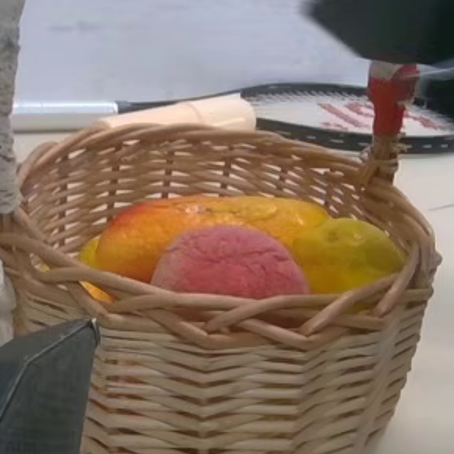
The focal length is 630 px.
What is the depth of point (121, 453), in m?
0.23
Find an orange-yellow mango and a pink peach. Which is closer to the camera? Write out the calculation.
Orange-yellow mango: at (159, 228), depth ≈ 28.8 cm
Pink peach: at (228, 264), depth ≈ 22.3 cm
Comparison: 22.3 < 28.8
Closer: pink peach
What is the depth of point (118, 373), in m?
0.21
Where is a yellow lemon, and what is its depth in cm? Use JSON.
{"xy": [349, 247], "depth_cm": 28.1}
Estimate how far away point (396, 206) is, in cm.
30.1
